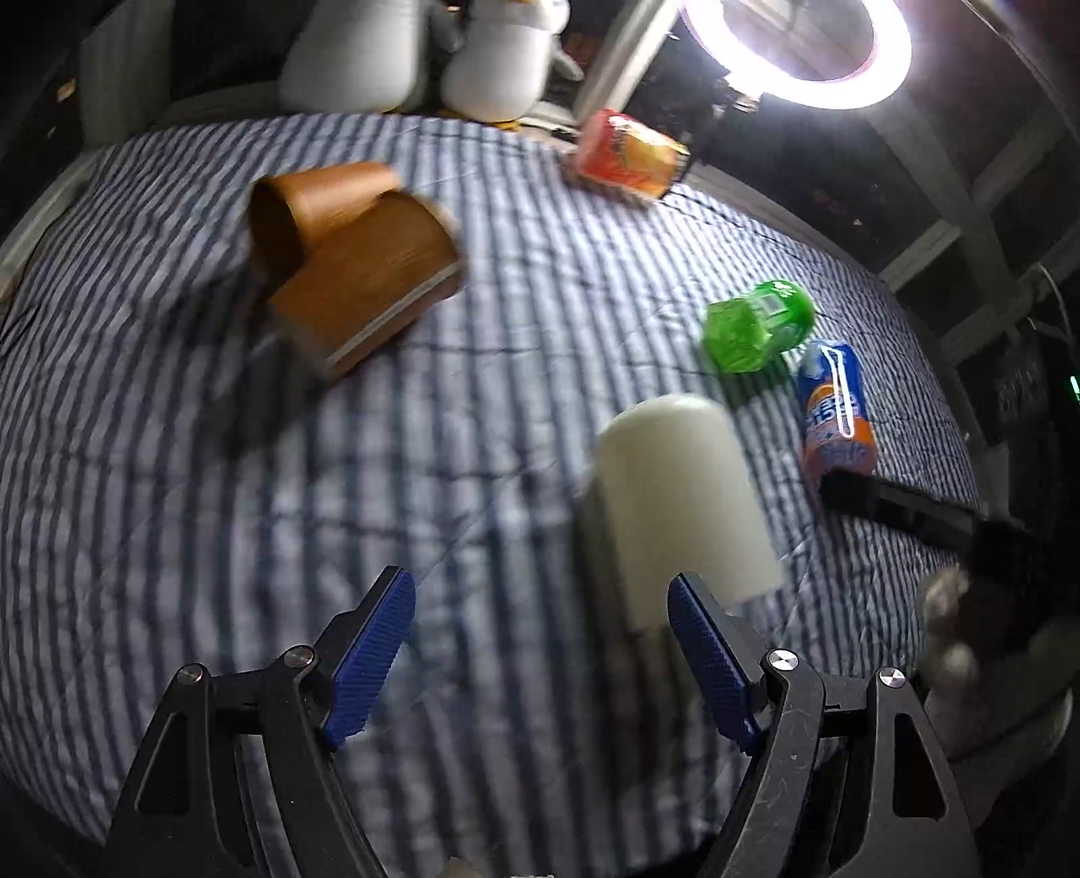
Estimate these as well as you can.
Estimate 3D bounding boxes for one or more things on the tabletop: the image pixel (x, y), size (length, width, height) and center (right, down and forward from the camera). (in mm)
- brown cup: [374, 275], [88, 56, 66], [-86, -70, 183] mm

